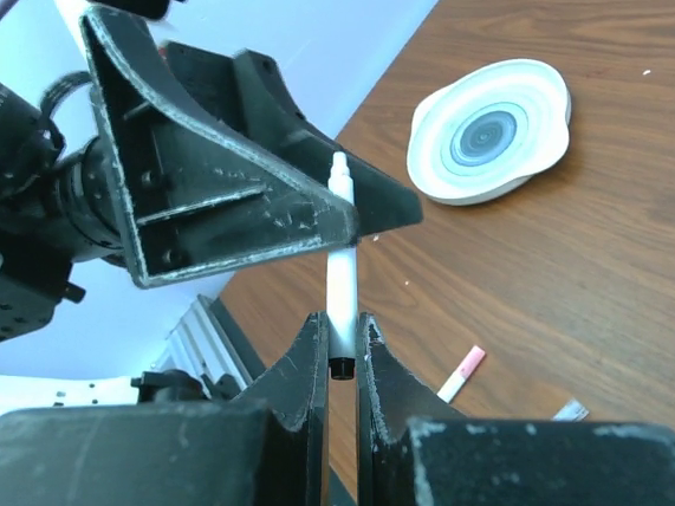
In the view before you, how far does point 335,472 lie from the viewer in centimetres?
45.6

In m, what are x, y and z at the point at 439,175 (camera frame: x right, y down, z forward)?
(0.118, -0.089, 0.540)

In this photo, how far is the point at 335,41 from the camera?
0.72 metres

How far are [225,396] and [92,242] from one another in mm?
409

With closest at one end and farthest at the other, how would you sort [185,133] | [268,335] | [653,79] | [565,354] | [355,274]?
[355,274], [185,133], [565,354], [653,79], [268,335]

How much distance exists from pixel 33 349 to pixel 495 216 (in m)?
0.67

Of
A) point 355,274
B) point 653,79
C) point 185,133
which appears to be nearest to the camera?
point 355,274

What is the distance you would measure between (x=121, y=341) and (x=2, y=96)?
1.992ft

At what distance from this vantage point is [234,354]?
0.65m

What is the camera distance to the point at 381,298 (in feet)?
1.72

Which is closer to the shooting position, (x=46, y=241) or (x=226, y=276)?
(x=46, y=241)

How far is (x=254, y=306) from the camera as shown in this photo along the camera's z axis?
0.68 metres

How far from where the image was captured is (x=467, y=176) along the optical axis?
513mm

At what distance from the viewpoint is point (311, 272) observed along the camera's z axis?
63.0 centimetres

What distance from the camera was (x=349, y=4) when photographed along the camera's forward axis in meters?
0.71

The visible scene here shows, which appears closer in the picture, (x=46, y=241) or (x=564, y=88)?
(x=46, y=241)

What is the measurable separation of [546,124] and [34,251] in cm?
45.4

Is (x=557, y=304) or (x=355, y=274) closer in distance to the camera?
(x=355, y=274)

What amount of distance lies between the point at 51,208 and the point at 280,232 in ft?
0.49

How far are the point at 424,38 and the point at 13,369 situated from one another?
31.18 inches

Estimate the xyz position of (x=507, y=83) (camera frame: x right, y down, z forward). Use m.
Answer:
(0.197, -0.196, 0.538)

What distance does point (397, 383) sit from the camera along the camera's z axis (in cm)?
9.1

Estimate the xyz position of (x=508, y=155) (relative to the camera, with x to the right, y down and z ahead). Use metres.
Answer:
(0.180, -0.102, 0.487)
